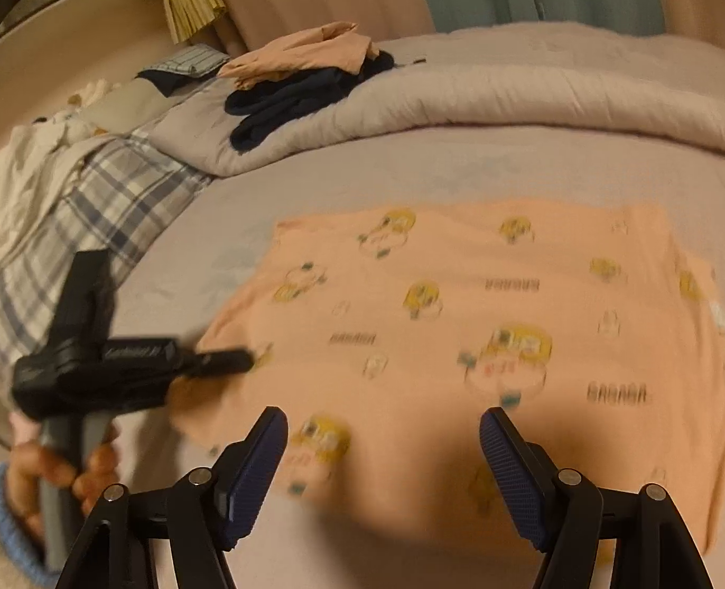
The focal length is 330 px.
**Tell me which of the garment at (490, 334) and pixel (161, 411) sits nearer to the lens.**
garment at (490, 334)

**The rolled quilt at (490, 102) is how far from the camera? Answer in mm. Leave out the unit.**
319

**Would you say pixel (138, 124) or pixel (527, 514) is farther from the camera?**
pixel (138, 124)

**Could you work out the distance between pixel (161, 411) and the garment at (490, 334)? Answer in mm. Leave out the unit.**
258

**For the log: distance between pixel (374, 363) and the rolled quilt at (490, 102)? Answer in mm. Leave out the unit.**
337

**Which has the lower depth value, pixel (374, 363) or pixel (161, 203)?**
pixel (374, 363)

**Guess how far pixel (192, 324) is from the lens. Answer in mm. Leave out the unit.**
290

**Compute the depth of pixel (527, 165) in camera coordinates. Answer in mm. Leave out the unit.**
264

